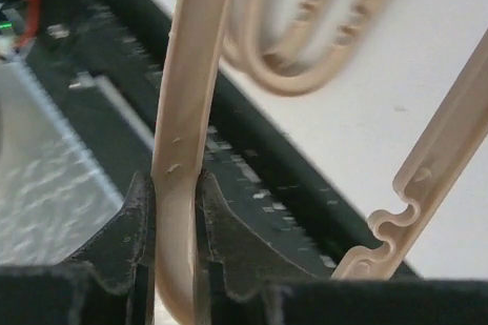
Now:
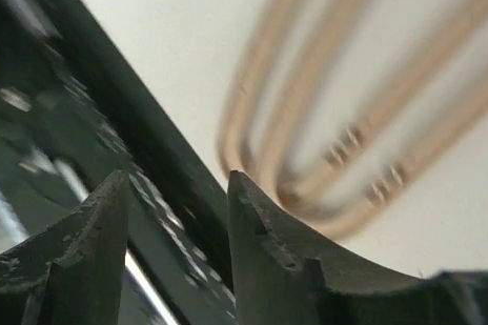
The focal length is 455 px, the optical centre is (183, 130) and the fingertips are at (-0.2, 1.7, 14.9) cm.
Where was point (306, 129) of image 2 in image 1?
out of view
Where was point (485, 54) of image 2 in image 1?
out of view
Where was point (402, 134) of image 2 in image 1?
out of view
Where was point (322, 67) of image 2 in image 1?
out of view
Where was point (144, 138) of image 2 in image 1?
[157, 40]
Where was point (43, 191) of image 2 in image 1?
[89, 104]
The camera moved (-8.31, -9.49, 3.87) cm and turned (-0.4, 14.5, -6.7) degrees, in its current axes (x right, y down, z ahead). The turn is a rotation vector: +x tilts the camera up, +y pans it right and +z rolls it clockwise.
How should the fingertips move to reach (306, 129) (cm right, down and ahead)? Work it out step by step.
Same point in image 1: out of view, so can't triangulate
Depth ≈ 29.4 cm
Right of the camera = (x − centre x) × depth / focal length = (306 − 183) × 29.4 / 455 = 7.9 cm
Down from the camera = (y − centre y) × depth / focal length = (129 − 130) × 29.4 / 455 = -0.1 cm
From the fingertips = (right, down, depth) − fingertips = (7.9, -0.1, 29.4) − (-0.2, 1.7, 14.9) = (8.1, -1.8, 14.5) cm
If I closed now, would that point be between the fingertips? no
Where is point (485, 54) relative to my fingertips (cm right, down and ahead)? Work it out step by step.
Same point in image 1: out of view, so can't triangulate
Depth ≈ 25.7 cm
Right of the camera ≈ 17.3 cm
Down from the camera ≈ -4.4 cm
From the fingertips = (right, down, depth) − fingertips = (17.3, -4.4, 25.7) − (-0.2, 1.7, 14.9) = (17.5, -6.1, 10.8) cm
If I closed now, would that point be between the fingertips? no
